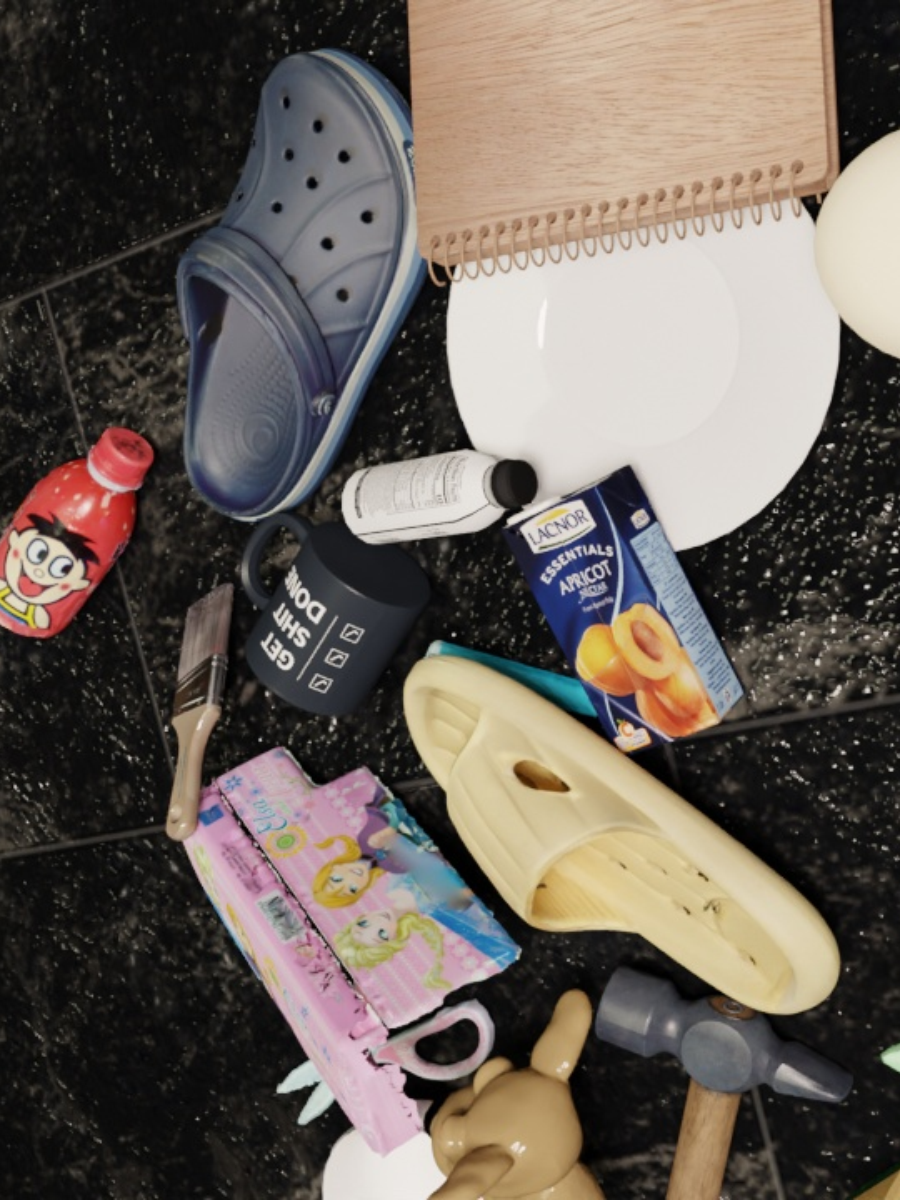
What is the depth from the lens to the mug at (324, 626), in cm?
81.8
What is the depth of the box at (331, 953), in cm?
82.2
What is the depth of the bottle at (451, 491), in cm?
77.6
